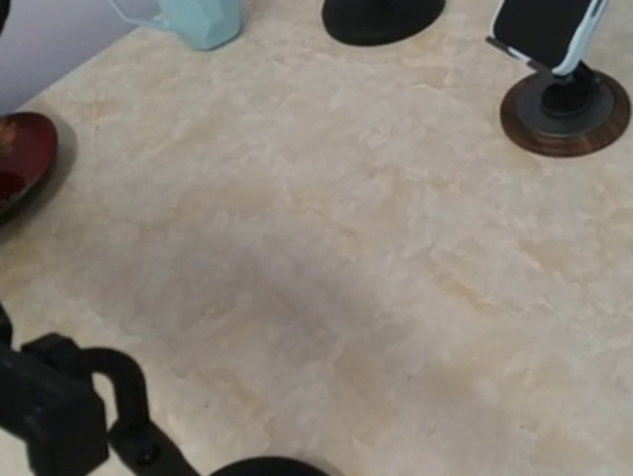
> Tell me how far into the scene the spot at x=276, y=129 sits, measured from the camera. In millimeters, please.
around 616 mm
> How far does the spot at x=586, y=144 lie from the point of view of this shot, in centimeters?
around 50.7 cm
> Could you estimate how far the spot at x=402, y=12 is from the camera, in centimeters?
around 65.7 cm
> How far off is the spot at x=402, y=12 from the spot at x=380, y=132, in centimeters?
around 14.2 cm
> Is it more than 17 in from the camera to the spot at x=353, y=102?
yes
